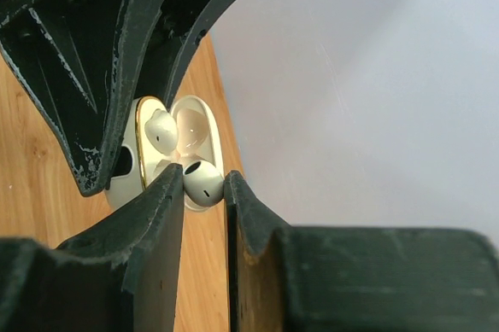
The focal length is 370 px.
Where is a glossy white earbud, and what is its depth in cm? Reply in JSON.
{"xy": [160, 126], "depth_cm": 15.2}
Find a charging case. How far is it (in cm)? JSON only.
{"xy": [143, 162], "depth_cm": 14.8}
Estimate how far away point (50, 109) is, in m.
0.157
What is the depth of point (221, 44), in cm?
83.5
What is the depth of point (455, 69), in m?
0.559
